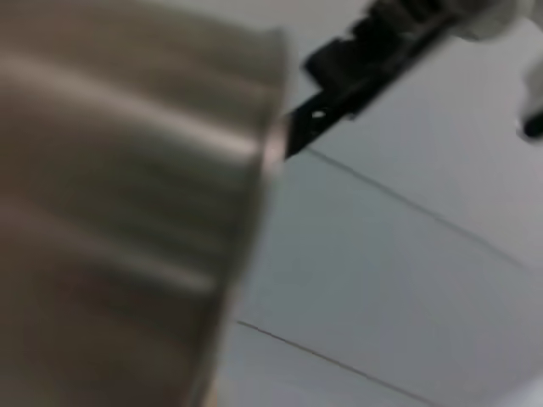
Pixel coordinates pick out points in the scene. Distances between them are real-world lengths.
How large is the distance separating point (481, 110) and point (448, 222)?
16.7 centimetres

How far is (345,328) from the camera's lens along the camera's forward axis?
67.3 cm

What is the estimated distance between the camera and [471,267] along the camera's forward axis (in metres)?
0.764

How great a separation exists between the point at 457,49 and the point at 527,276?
1.132 feet

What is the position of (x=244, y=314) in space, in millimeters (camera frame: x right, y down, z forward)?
(-39, 131, 614)

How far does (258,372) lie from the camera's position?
1.874 ft

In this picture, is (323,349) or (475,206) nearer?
(323,349)

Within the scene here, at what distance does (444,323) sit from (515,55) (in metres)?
0.385

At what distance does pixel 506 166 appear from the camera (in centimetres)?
74.9

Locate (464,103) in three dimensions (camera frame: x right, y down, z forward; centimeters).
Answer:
(26.4, -14.3, 73.2)

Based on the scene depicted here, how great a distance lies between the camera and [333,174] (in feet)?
2.492

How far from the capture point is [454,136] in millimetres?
745

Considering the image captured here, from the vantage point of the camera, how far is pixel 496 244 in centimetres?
76.6

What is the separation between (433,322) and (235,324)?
311 millimetres

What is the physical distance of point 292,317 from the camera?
2.110 ft

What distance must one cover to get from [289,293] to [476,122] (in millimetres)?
362

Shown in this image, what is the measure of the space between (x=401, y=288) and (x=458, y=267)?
9.0 centimetres

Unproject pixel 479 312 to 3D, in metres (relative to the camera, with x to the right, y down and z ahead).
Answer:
(0.295, 0.157, 0.756)

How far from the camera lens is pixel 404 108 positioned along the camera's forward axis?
74.0cm

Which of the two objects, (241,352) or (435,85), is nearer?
(241,352)
